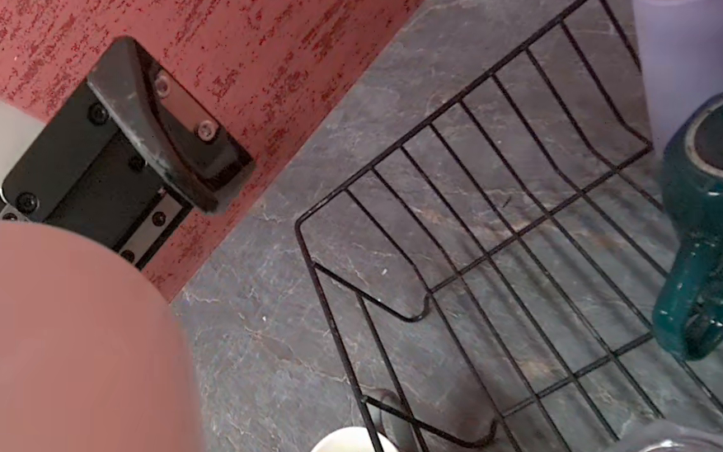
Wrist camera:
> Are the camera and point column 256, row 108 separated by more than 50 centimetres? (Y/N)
Y
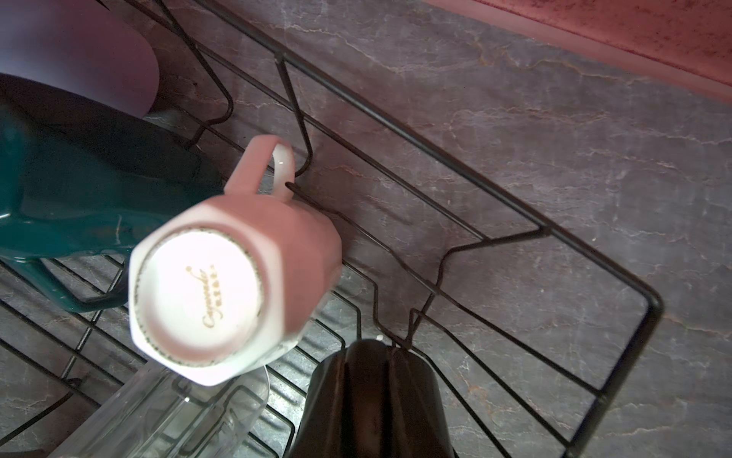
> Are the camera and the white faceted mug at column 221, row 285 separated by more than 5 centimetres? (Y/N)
Y
